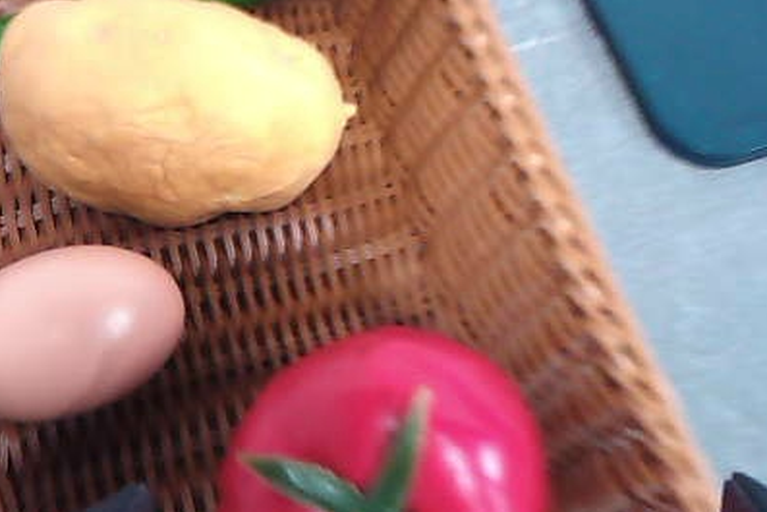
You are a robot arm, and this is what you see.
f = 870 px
Going straight to the tomato seen at (383, 511) from the rough orange fruit seen at (170, 103), does the wrist move toward the image's left or right side?
right

If the arm must grab whichever item is horizontally nearer the left edge of the image, which does it take, the rough orange fruit seen at (170, 103) or the tomato seen at (383, 511)?
the rough orange fruit

